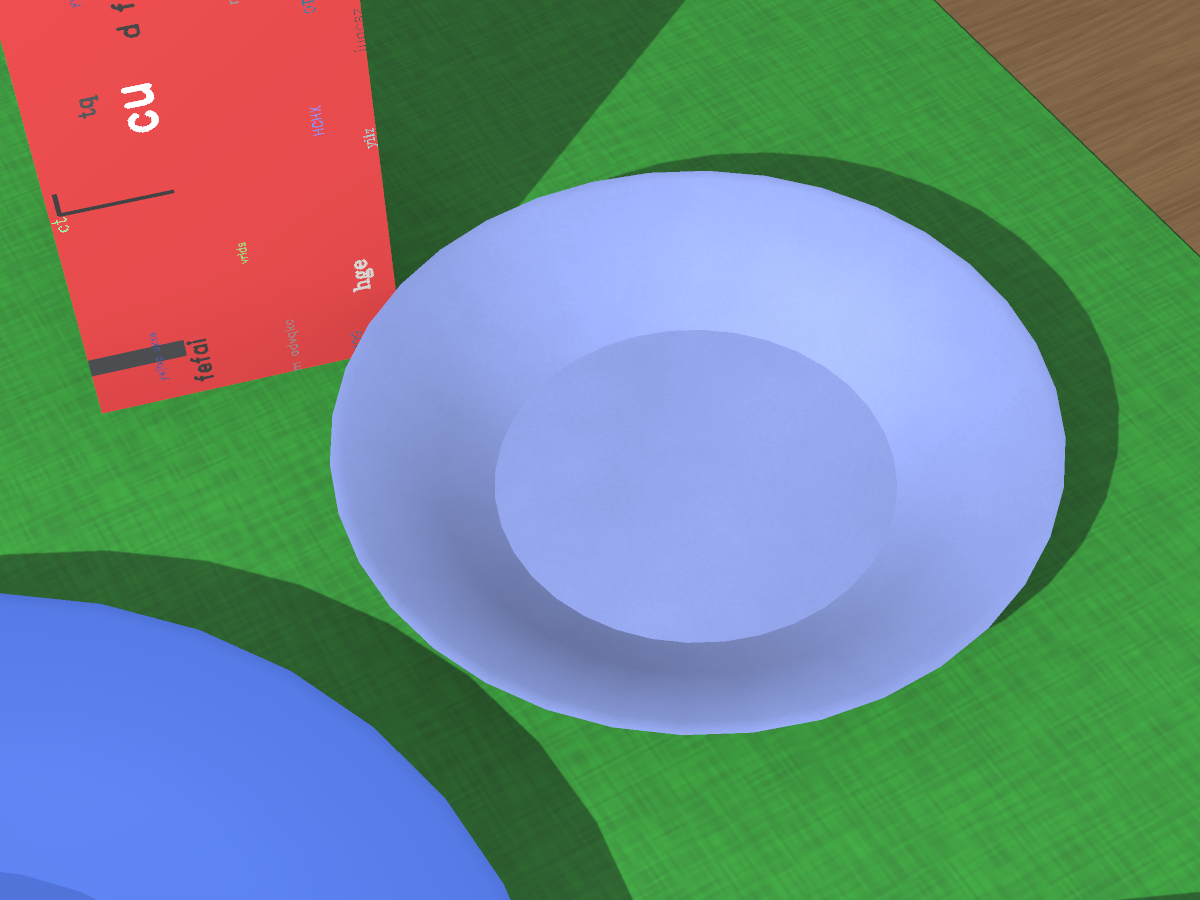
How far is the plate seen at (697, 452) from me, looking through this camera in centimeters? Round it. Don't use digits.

fifty-six centimetres

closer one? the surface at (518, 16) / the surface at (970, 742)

the surface at (970, 742)

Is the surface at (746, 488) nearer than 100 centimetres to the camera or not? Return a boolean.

true

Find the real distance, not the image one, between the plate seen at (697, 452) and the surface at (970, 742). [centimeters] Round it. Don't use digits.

nine centimetres

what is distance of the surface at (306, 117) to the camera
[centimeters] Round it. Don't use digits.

fifty-two centimetres

